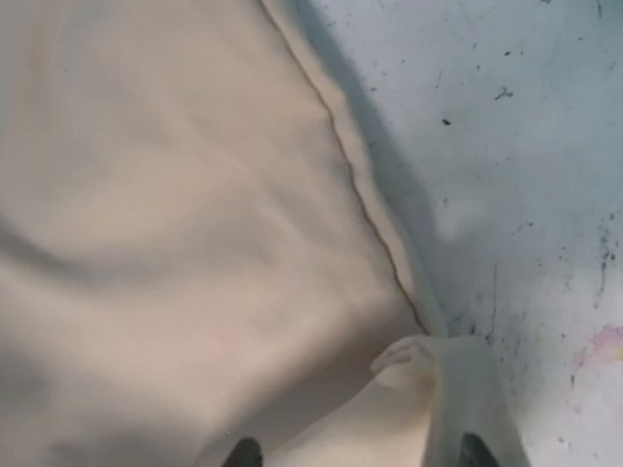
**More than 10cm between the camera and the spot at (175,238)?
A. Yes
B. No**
A. Yes

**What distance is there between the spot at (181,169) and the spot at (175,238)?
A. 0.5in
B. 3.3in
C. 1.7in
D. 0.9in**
D. 0.9in

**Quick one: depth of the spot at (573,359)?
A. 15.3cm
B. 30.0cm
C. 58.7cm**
A. 15.3cm

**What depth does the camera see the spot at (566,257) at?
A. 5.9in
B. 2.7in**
A. 5.9in

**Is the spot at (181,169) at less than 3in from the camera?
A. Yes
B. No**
B. No

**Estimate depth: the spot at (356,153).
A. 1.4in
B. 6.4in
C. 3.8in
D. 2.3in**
B. 6.4in

